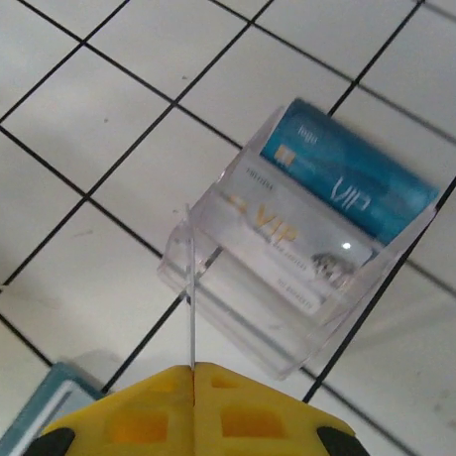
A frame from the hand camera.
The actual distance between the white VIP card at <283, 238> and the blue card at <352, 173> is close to 5.1 cm.
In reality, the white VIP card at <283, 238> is 5.7 cm wide.
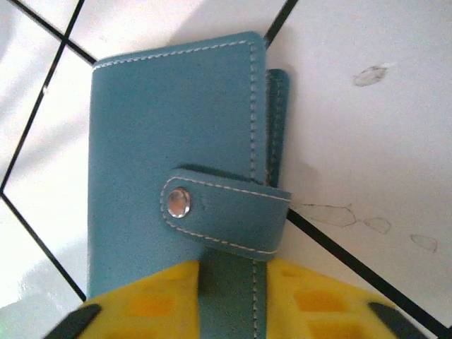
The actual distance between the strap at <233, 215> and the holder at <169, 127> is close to 3.6 cm.
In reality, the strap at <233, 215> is 2.0 cm wide.
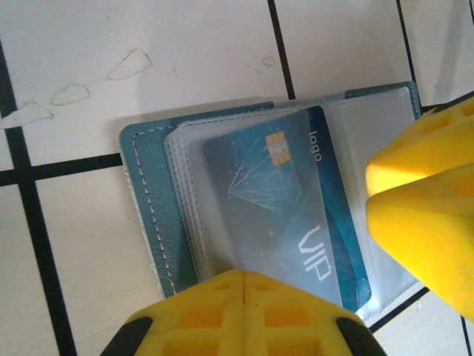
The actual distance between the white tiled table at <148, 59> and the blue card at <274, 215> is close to 6.8 cm.
